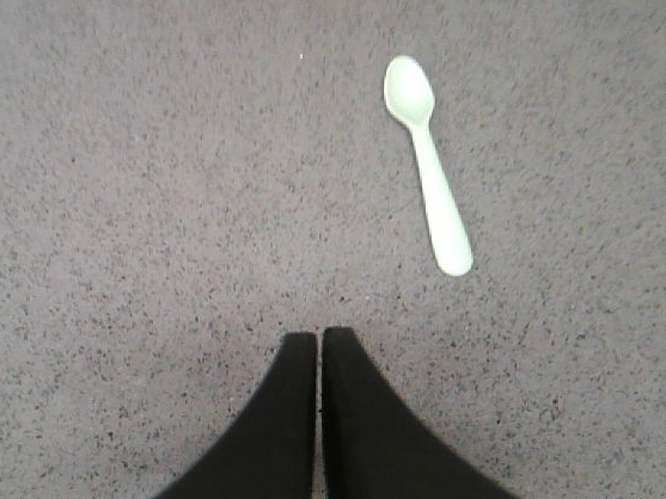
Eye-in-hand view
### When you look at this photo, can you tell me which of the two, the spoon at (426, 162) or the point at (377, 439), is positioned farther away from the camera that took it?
the spoon at (426, 162)

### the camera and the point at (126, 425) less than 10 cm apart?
nope

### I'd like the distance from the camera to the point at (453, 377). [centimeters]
33 cm

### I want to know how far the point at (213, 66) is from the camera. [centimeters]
41 cm

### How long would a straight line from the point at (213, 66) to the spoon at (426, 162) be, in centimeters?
17 cm

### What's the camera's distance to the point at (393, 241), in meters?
0.36 m

